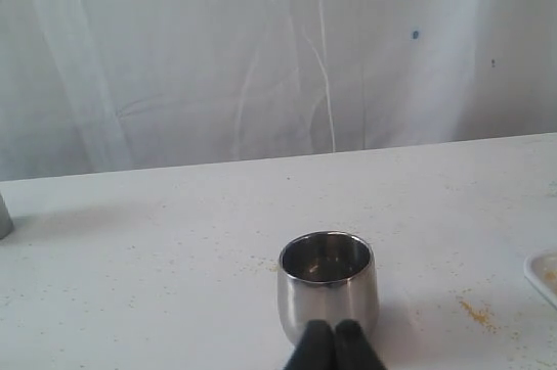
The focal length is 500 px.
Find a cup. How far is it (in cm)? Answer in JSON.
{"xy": [326, 268], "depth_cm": 38.6}
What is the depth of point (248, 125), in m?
0.770
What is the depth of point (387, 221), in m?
0.544
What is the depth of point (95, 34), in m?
0.696
